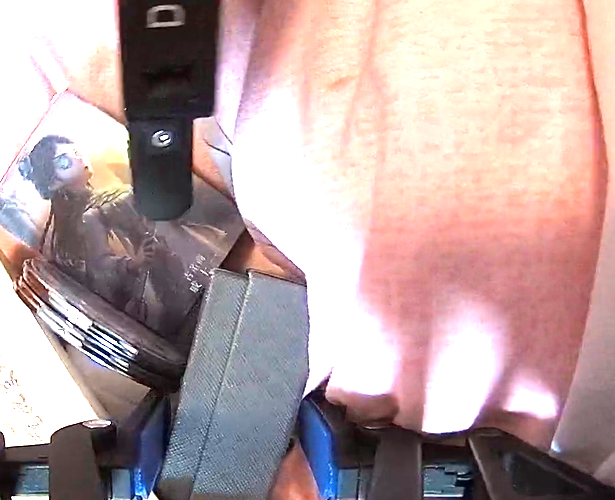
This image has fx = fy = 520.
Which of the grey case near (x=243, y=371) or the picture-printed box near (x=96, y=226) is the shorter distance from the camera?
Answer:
The grey case.
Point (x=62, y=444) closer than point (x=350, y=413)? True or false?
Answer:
True.
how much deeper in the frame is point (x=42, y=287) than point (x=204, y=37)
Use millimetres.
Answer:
59 mm.
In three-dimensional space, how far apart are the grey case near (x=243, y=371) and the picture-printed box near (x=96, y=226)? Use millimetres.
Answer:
78 mm.
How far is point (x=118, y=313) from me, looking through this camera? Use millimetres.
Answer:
160 mm.
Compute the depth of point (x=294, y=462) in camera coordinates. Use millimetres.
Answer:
152 mm.
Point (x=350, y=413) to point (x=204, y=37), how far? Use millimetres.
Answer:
89 mm.
